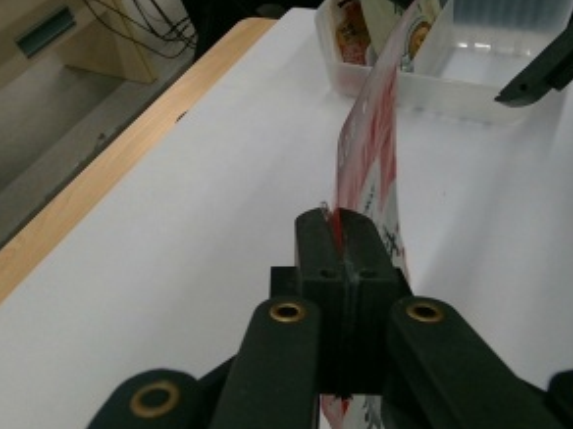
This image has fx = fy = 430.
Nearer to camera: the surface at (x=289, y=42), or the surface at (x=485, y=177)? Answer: surface at (x=485, y=177)
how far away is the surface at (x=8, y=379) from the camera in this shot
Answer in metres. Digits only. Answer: 0.353
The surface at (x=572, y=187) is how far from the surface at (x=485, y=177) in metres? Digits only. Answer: 0.069
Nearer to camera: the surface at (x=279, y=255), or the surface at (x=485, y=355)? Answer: surface at (x=485, y=355)
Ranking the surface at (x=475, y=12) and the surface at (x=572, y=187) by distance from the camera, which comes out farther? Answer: surface at (x=475, y=12)
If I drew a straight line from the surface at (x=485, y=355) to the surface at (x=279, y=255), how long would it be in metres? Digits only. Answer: 0.320
